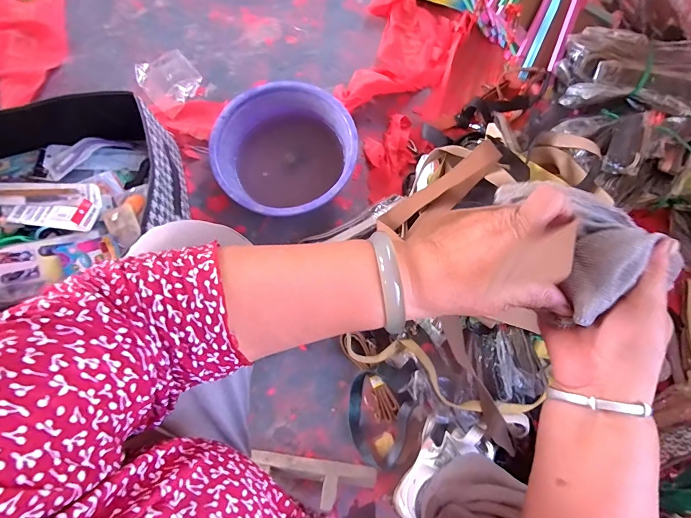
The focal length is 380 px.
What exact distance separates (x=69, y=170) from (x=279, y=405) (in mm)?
632

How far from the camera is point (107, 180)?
815mm

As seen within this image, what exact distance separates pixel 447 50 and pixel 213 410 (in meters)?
0.949

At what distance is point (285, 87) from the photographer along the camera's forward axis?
818 mm

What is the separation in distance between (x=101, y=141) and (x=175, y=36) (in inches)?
14.48

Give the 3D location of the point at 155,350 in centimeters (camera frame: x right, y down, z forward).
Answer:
(-11.8, 5.7, 25.2)

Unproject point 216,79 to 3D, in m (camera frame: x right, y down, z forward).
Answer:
(-0.307, -0.437, 0.953)

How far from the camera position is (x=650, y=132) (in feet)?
2.377

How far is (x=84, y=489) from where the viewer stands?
0.196 meters

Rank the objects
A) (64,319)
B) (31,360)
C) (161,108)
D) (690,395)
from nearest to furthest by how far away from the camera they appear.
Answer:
1. (31,360)
2. (64,319)
3. (690,395)
4. (161,108)

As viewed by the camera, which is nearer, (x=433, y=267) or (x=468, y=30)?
(x=433, y=267)

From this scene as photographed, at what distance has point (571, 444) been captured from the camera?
24.9 cm

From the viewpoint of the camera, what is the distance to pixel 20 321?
0.221 m

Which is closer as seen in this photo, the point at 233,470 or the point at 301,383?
the point at 233,470

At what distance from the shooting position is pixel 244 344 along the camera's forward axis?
27.0cm

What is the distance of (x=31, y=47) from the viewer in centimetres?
99.2

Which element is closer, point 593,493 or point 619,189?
point 593,493

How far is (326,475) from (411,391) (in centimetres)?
22.3

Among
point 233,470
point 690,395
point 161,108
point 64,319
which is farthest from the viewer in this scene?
point 161,108

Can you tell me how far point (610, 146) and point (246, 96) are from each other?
755 millimetres

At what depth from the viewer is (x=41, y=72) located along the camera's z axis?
39.30 inches

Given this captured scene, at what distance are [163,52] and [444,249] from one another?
1.011 m

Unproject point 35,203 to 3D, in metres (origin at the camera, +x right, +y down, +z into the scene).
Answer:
(-0.618, -0.111, 0.819)
